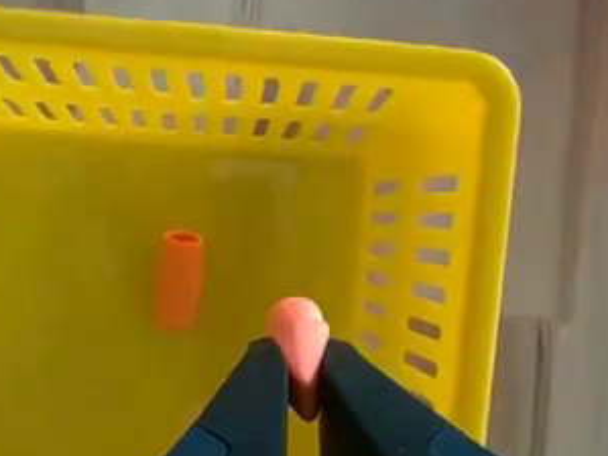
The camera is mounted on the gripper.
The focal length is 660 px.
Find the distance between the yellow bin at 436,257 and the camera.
12.8 cm.
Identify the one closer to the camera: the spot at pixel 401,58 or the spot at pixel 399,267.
The spot at pixel 401,58.
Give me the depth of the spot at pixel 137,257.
16.0 cm.
